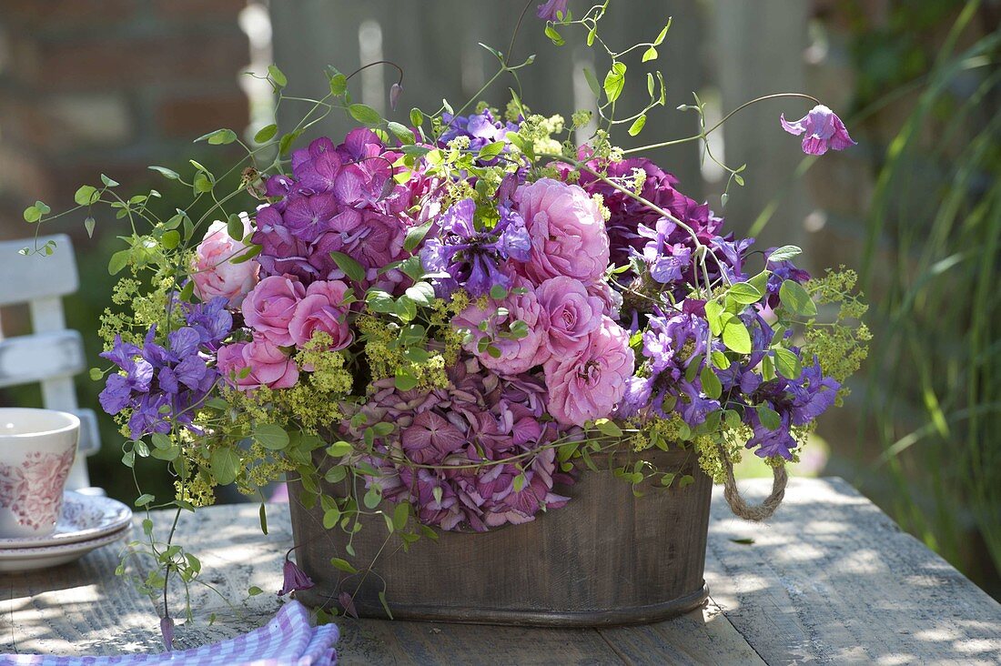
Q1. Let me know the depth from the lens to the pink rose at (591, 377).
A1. 1152 mm

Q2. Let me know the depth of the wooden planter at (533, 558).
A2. 1234 mm

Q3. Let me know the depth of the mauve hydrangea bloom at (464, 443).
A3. 1184 mm

